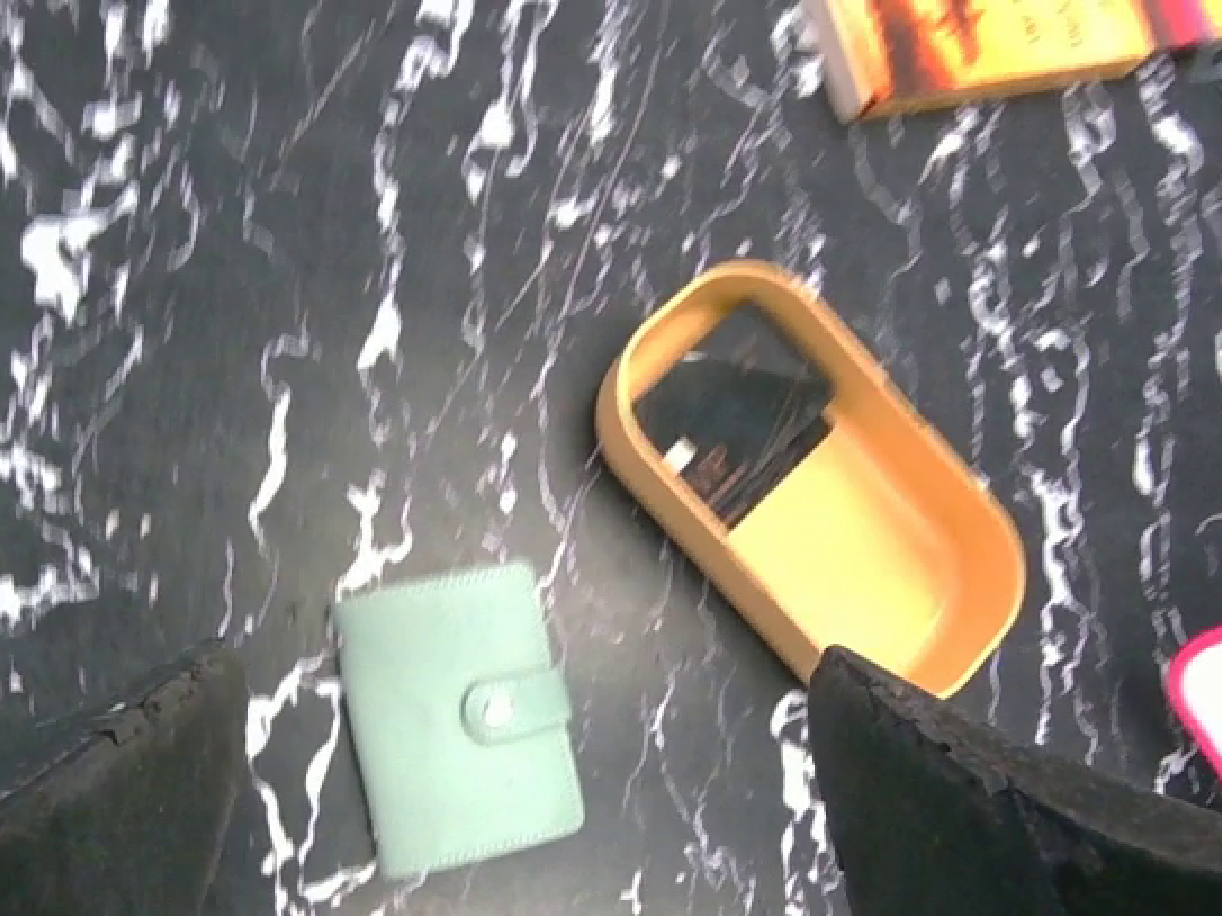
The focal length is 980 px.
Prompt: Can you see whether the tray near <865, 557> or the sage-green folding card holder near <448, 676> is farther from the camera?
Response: the tray

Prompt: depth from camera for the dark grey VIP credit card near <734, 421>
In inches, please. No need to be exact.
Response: 16 in

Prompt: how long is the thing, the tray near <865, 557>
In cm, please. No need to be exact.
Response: 19 cm

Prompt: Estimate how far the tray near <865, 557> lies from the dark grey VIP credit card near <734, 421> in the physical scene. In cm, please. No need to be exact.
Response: 9 cm

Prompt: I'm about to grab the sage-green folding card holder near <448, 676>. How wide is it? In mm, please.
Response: 80 mm

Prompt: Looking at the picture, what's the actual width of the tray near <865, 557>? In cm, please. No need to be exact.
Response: 11 cm

